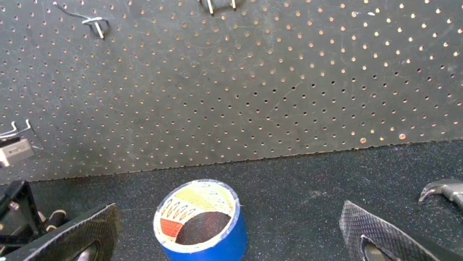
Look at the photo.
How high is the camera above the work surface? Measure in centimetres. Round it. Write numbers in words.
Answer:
twenty-three centimetres
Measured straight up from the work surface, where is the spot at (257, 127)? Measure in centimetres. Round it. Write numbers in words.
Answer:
five centimetres
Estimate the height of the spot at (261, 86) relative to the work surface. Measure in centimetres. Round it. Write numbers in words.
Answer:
eleven centimetres
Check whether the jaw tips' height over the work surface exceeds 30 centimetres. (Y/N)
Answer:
N
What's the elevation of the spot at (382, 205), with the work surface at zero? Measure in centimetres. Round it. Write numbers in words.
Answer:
zero centimetres
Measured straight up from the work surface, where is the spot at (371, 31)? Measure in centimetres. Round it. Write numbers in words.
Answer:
sixteen centimetres
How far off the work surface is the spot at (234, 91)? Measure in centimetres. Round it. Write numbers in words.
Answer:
eleven centimetres
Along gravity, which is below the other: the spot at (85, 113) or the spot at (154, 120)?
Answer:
the spot at (154, 120)
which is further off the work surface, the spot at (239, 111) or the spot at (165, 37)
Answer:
the spot at (165, 37)
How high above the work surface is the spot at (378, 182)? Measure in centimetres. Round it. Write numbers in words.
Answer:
zero centimetres
